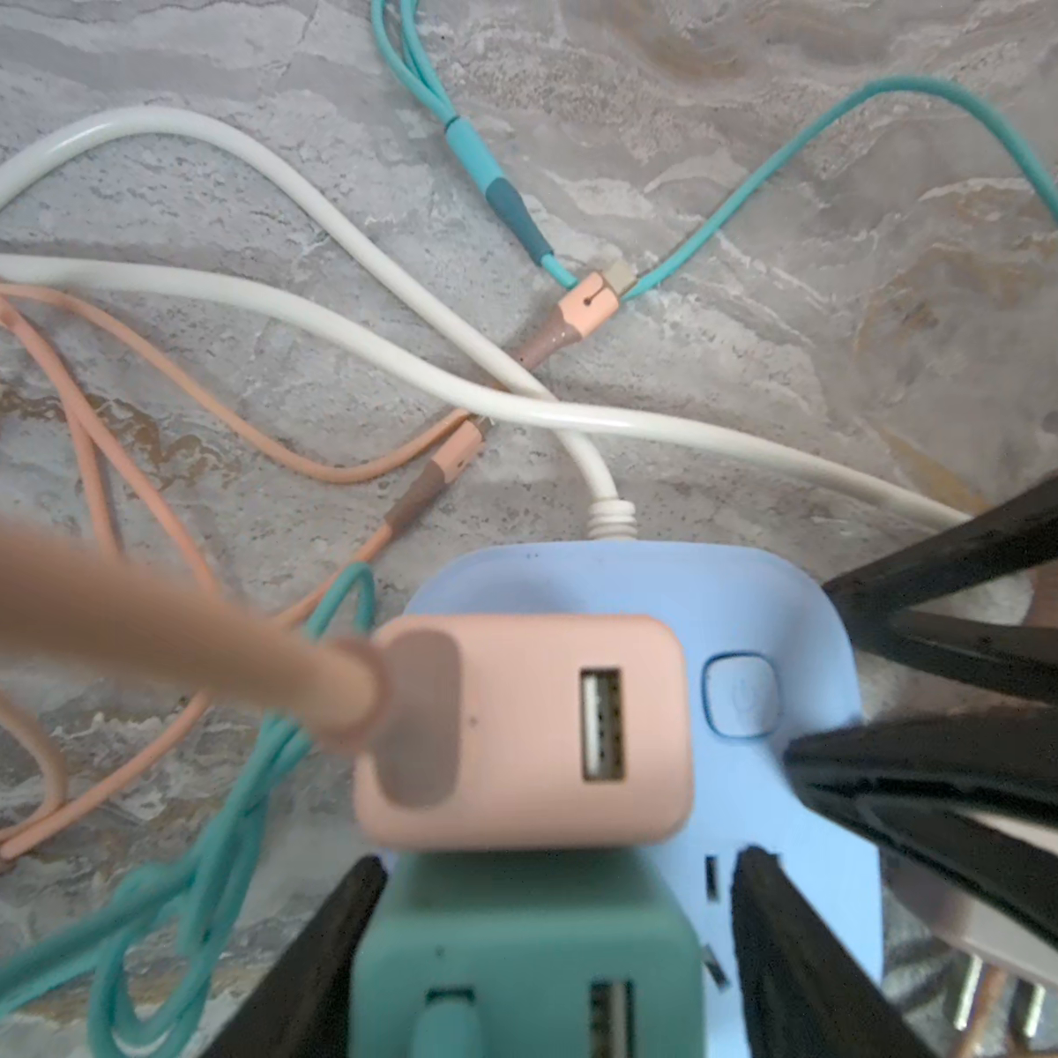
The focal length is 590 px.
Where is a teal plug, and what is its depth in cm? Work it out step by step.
Pixel: (520, 953)
Opposite edges: (356, 953), (699, 953)
Apparent size = 699 − 356 = 343 px
Actual size ≈ 3.8 cm
Distance = focal length × actual size / apparent size = 590 × 3.8 / 343 = 6.5 cm
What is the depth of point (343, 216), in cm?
16.2
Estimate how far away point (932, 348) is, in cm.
17.3
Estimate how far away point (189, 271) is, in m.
0.160
